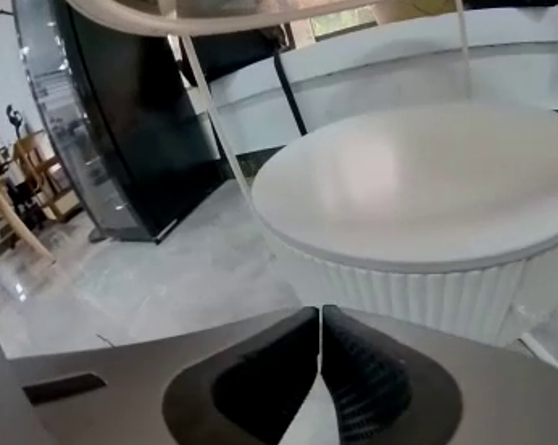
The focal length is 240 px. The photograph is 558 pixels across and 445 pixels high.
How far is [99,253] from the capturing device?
2.886 feet

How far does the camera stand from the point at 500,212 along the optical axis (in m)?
0.125

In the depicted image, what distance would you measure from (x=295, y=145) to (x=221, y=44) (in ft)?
1.812

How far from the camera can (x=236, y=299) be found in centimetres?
45.9

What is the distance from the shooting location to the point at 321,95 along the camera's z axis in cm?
66.5

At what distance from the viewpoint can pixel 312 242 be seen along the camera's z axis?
0.607ft

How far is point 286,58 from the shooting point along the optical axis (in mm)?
633

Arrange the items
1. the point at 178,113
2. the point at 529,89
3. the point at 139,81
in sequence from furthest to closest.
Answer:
the point at 178,113 > the point at 139,81 > the point at 529,89

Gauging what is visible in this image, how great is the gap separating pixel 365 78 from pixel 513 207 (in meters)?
0.608

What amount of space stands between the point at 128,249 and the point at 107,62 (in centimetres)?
60.3

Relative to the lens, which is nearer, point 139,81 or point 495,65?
point 495,65

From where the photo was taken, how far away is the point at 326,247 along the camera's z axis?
0.173m

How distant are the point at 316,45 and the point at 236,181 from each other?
0.619 m

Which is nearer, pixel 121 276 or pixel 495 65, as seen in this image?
pixel 495 65

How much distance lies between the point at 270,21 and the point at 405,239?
0.440 m

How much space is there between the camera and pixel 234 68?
71.4cm

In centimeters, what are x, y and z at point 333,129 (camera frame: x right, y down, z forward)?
(10.0, -17.4, 43.2)

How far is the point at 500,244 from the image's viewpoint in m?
0.107

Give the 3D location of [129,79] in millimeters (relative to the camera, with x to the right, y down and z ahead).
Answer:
(-491, -429, 657)

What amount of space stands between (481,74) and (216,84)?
32.71 inches

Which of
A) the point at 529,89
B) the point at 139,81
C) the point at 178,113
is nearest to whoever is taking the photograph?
the point at 529,89

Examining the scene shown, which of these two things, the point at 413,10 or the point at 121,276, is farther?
the point at 121,276

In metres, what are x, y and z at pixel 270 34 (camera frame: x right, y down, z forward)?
(-0.047, -0.580, 0.637)
